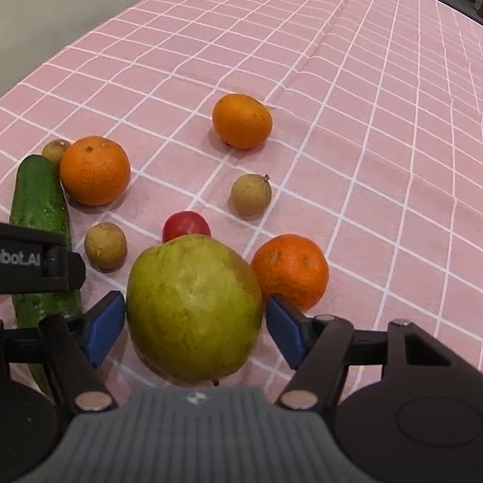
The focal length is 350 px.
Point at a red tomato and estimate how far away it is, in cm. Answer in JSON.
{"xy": [183, 223], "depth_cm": 19.9}
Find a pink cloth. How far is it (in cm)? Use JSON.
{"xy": [398, 155], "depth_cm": 26.7}
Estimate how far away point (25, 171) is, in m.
0.204
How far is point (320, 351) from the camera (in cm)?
7.6
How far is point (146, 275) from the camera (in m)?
0.132
